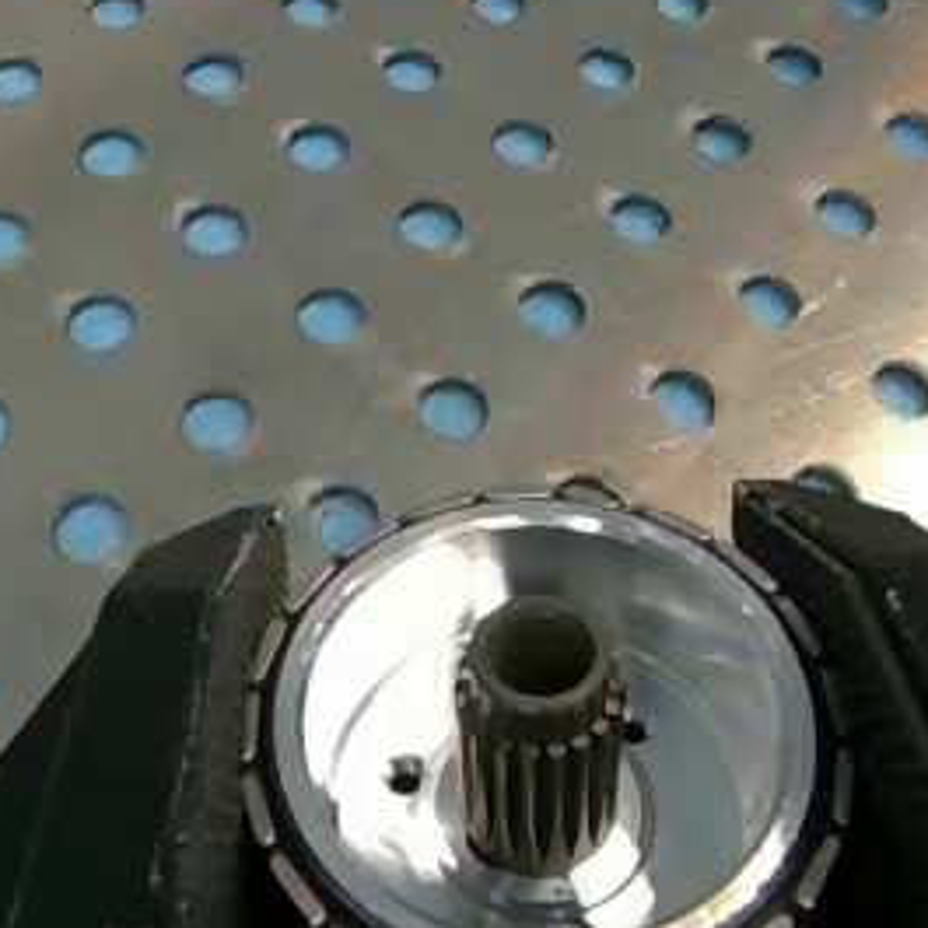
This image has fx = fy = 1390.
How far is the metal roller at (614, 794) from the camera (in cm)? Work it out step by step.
True span: about 3.4 cm
Edge pixels: (294, 909), (828, 719)
Span in pixels = sqrt((828 - 294)^2 + (909 - 719)^2) = 567 px
Distance = focal length * true span / span in pixels = 1390 * 3.4 / 567 = 8.3 cm
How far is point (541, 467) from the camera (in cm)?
14.0
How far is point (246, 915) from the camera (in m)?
0.08
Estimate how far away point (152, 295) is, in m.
0.15
